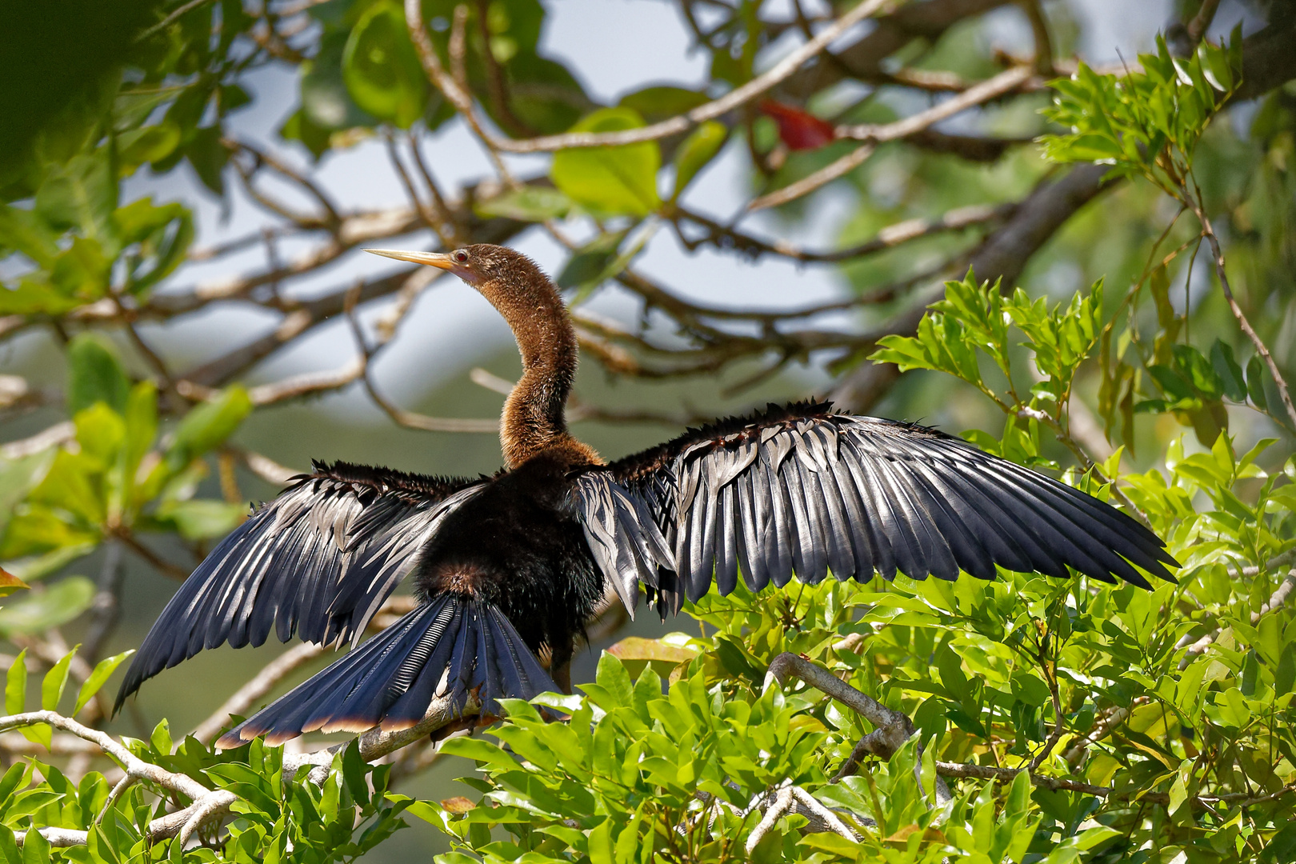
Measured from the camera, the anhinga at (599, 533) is 132.6 cm away.
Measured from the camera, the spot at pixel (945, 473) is 124.3 cm away.
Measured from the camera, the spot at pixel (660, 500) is 135.5 cm away.
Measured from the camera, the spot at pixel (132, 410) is 191.5 cm away.
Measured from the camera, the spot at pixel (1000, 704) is 107.3 cm away.
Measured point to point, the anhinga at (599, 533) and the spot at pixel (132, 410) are 83.5 cm apart.
